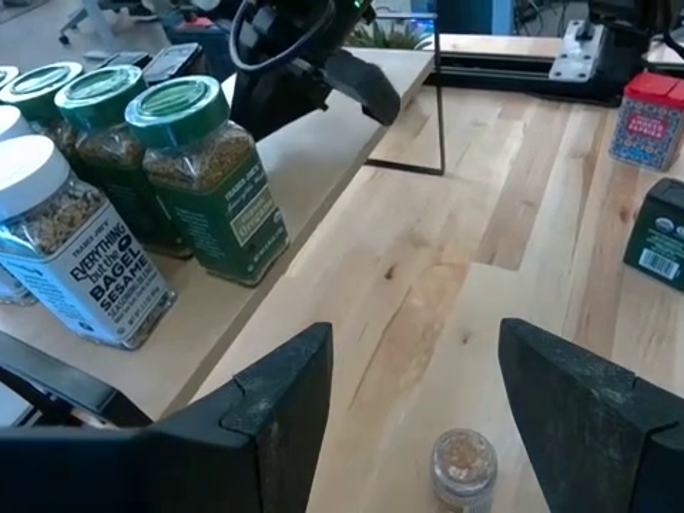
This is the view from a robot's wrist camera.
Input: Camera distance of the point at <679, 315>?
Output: 36.0cm
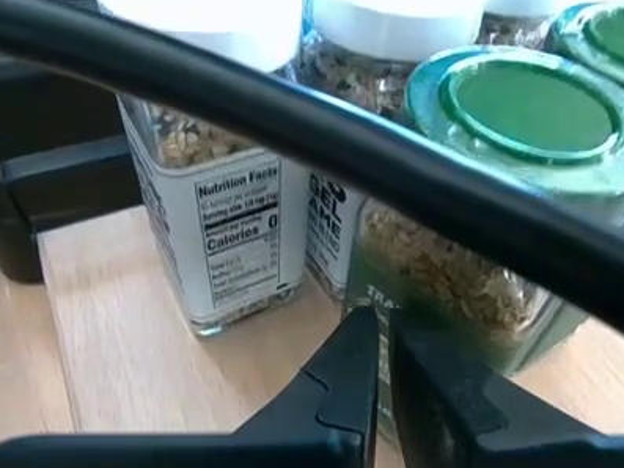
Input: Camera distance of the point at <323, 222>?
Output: 15.9cm
